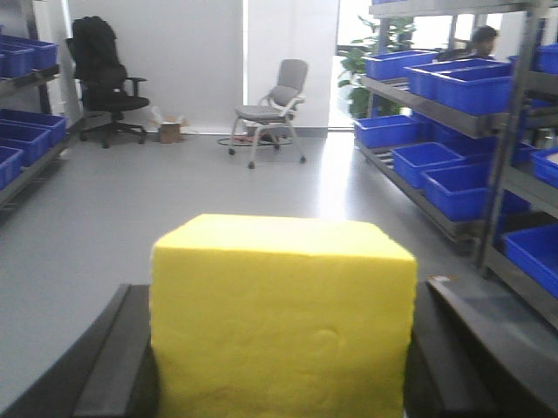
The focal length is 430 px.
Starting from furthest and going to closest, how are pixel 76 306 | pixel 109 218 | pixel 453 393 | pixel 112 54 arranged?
pixel 112 54
pixel 109 218
pixel 76 306
pixel 453 393

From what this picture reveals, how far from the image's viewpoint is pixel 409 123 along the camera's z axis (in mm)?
3526

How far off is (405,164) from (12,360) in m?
2.240

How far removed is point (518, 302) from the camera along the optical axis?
194.4cm

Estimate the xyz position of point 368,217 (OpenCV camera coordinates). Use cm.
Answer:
(56.8, 14.9, 275.2)

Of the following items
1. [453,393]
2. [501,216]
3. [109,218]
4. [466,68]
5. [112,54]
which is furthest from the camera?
[112,54]

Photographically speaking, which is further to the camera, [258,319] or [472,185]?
[472,185]

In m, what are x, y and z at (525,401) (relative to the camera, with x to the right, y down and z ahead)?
(0.037, 0.032, 0.066)

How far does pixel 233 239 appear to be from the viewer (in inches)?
3.36

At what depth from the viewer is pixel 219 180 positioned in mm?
3271

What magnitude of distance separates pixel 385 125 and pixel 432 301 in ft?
12.358

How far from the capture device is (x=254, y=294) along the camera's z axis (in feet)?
0.270

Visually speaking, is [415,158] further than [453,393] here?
Yes

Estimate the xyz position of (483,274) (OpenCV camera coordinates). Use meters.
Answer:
(0.999, 0.397, 2.124)

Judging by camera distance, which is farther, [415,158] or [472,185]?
[415,158]

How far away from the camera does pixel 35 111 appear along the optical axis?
11.324ft

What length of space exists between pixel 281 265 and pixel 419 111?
2723mm

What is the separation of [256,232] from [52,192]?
322.3cm

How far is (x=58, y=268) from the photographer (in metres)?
2.036

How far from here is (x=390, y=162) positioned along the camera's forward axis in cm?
317.8

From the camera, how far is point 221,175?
3.398 metres

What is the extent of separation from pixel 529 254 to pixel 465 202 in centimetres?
45.7

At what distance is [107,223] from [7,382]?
121.9 cm
